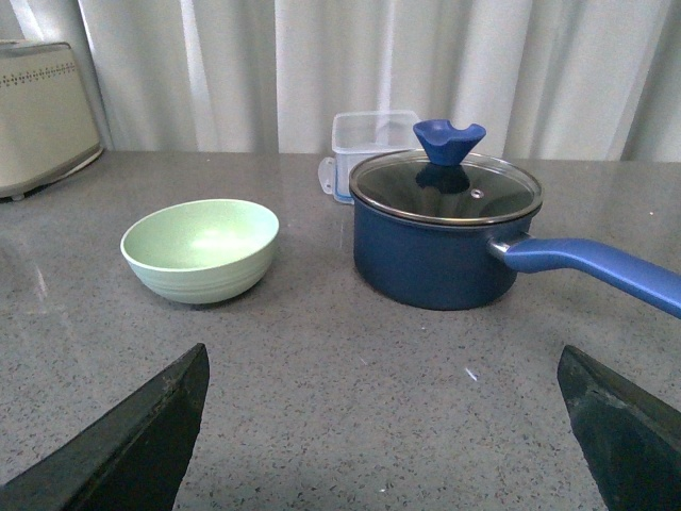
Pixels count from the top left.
Question: Relative to my fingertips, how far to the side is the long blue handle at (596, 268)?
Answer: Just about 150mm right.

Question: What is the depth value of the long blue handle at (596, 268)?
Answer: About 260mm.

